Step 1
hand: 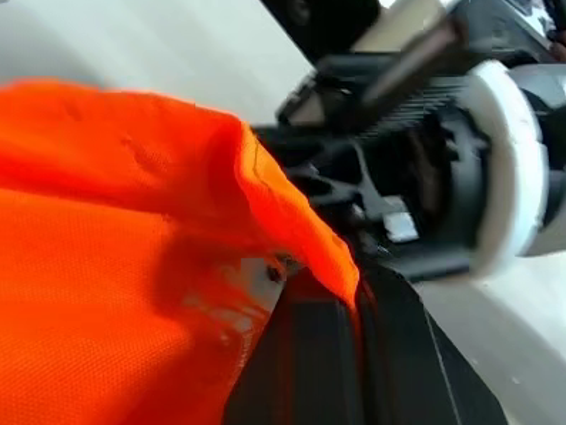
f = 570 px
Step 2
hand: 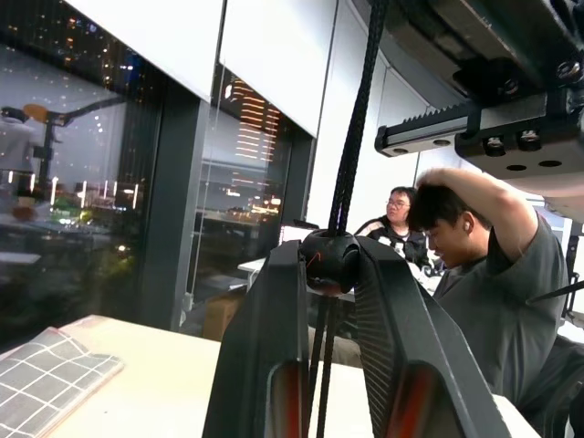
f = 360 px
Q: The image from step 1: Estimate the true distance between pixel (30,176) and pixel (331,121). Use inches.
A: Roughly 3 inches.
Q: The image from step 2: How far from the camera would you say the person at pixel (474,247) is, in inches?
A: Roughly 35 inches.
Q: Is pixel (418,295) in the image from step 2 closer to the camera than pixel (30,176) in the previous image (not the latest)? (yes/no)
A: Yes.
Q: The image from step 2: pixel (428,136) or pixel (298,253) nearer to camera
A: Pixel (298,253).
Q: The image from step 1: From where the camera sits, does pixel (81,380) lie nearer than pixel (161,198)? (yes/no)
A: Yes.
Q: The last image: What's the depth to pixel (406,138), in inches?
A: Roughly 5 inches.
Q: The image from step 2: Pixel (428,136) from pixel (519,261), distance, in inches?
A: Roughly 31 inches.
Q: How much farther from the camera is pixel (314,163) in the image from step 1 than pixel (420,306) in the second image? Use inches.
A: 2 inches.
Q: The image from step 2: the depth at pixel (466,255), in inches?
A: Roughly 36 inches.
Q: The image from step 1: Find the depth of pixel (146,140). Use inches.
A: Roughly 4 inches.
